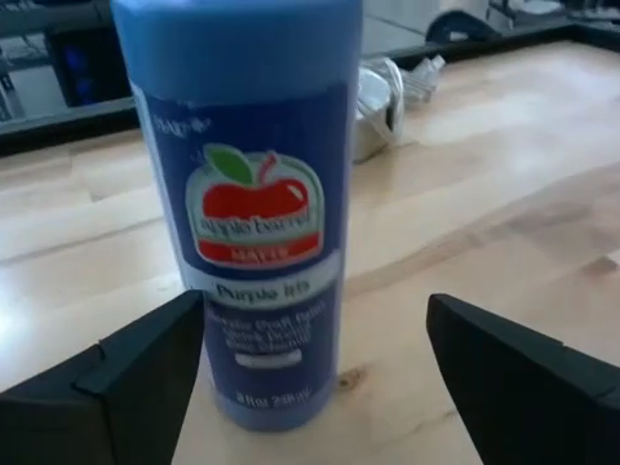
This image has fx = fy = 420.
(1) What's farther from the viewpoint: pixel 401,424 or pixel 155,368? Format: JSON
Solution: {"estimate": "pixel 401,424"}
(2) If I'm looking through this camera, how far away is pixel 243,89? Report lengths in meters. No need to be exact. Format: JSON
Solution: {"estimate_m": 0.08}
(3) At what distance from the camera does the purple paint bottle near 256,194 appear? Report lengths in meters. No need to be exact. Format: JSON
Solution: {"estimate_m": 0.09}
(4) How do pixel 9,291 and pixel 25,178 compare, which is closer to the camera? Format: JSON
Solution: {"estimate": "pixel 9,291"}
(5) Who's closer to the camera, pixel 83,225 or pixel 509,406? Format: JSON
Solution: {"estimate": "pixel 509,406"}
